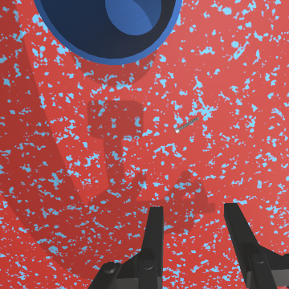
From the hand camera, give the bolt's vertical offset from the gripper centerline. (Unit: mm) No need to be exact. 17mm up
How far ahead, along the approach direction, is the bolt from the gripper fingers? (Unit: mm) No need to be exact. About 103mm
